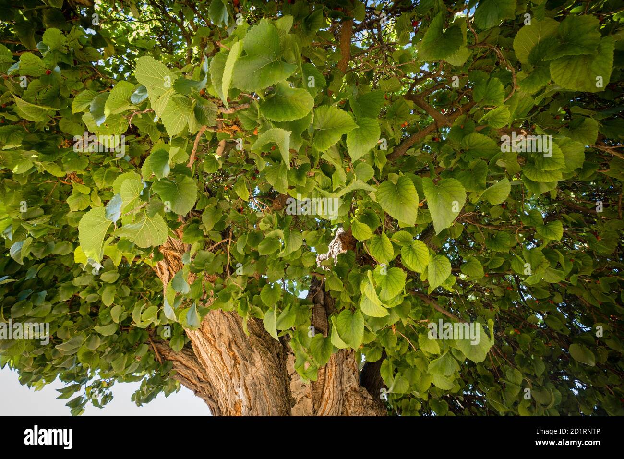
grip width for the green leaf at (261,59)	110 mm.
